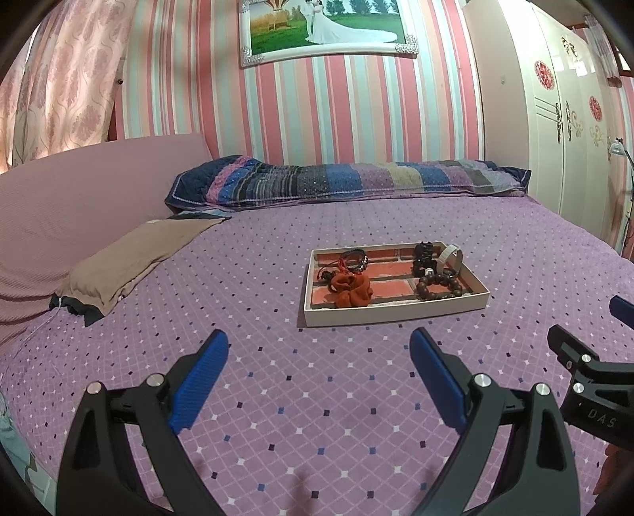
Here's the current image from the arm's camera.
> How far off is the brown cushion seen at (134, 258) from whoever took this picture?
0.662 m
> Could you estimate how far the black scrunchie seen at (424, 254) is from the camera?
0.531 m
> The spot at pixel (429, 451) vs the spot at pixel (311, 324): is the first one farther from the camera? Reply YES or NO.
NO
> Is the spot at pixel (390, 77) nearer to the point the photo was taken from than the patchwork pillow seen at (348, 179)? Reply YES or NO.
NO
> Tell me how far into the scene the spot at pixel (516, 298) sits, measured from the camera.
0.369 m
